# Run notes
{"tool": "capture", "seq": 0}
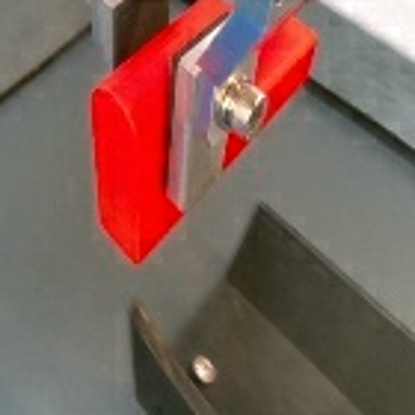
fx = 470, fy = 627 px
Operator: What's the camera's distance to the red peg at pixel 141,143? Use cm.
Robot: 12.9 centimeters
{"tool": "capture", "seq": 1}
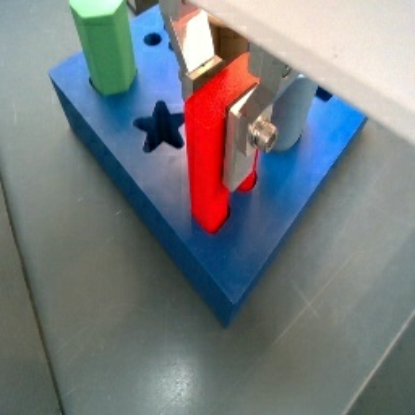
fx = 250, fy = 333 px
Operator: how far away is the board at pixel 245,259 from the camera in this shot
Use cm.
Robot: 15.9 centimeters
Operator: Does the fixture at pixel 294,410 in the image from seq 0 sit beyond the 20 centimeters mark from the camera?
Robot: Yes
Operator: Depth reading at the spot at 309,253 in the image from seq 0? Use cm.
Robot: 26.4 centimeters
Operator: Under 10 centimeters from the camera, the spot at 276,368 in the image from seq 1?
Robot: No
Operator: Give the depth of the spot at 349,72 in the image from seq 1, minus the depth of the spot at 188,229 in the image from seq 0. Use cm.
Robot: -24.7 centimeters
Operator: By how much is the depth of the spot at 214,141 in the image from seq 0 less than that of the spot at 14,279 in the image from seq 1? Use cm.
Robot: 6.4 centimeters
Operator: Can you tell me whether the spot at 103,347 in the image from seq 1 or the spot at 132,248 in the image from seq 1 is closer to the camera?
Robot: The spot at 103,347 in the image from seq 1
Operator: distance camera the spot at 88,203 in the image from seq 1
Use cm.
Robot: 23.2 centimeters
